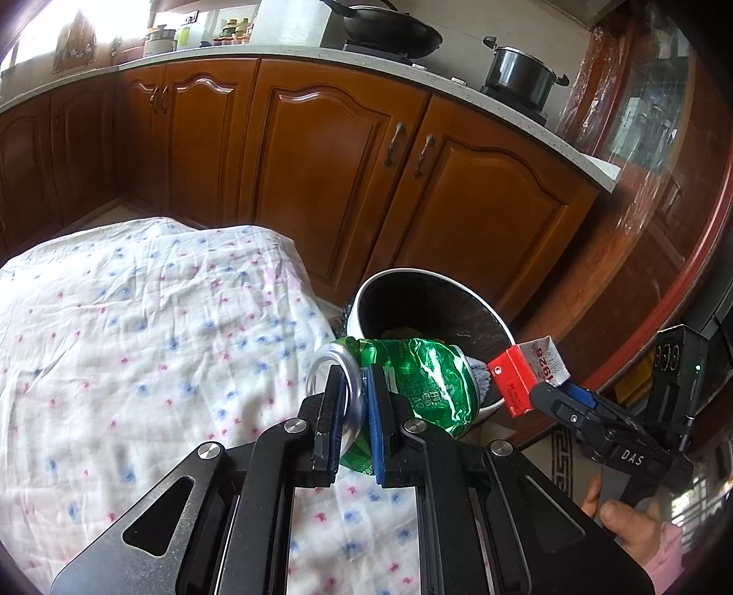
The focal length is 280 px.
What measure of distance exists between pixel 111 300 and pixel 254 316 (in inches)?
6.16

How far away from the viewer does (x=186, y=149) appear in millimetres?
712

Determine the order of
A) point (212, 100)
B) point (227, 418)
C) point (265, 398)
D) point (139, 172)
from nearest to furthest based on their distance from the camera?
point (227, 418), point (265, 398), point (212, 100), point (139, 172)

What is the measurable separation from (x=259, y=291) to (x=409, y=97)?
501mm

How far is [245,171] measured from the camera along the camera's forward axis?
70.2 centimetres

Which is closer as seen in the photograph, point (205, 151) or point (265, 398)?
point (265, 398)

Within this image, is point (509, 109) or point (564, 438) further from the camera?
point (564, 438)

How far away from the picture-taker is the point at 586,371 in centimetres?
49.1

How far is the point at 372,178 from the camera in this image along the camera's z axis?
0.607 meters

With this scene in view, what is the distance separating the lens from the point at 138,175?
0.849 m

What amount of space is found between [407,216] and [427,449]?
625 mm

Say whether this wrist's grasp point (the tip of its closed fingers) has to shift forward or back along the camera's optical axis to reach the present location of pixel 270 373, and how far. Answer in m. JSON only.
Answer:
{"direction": "forward", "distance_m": 0.081}

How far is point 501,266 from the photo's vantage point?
620 millimetres

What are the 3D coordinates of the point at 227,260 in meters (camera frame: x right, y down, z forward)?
(-0.137, -0.045, 0.286)

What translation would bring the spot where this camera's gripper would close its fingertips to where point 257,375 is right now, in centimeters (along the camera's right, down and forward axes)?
(-7.5, 2.3, 7.7)

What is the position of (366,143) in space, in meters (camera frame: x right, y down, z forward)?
(0.030, -0.351, 0.560)

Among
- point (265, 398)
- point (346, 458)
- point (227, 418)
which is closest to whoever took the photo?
point (346, 458)

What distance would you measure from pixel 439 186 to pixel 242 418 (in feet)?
1.906

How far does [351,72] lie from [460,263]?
0.518m

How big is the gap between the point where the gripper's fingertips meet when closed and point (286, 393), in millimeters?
95

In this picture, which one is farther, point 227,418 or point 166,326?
point 166,326

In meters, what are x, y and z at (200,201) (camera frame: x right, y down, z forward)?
(-0.520, -0.341, 0.822)

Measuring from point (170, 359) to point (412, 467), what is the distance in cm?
20.7

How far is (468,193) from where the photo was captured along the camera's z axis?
551 mm

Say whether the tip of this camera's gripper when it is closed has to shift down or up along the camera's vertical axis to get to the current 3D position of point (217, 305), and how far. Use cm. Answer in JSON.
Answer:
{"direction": "up", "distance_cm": 3.1}

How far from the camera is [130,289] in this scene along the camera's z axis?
0.725 ft

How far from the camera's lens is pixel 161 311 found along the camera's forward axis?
219mm
